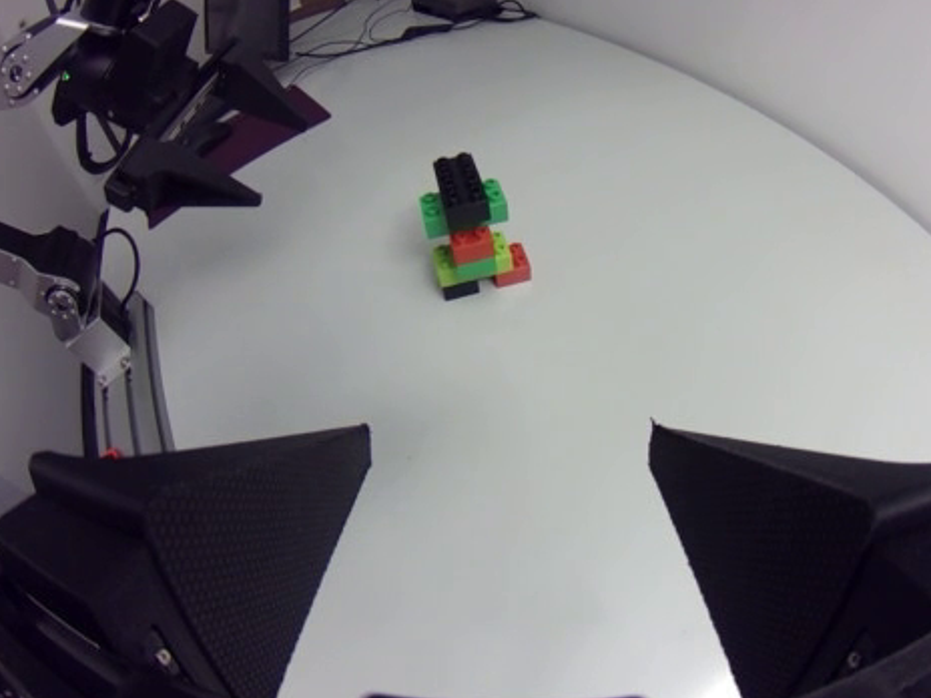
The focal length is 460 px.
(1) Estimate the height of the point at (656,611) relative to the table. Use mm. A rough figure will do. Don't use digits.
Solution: zero millimetres
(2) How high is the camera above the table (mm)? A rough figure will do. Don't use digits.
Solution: three hundred thirteen millimetres
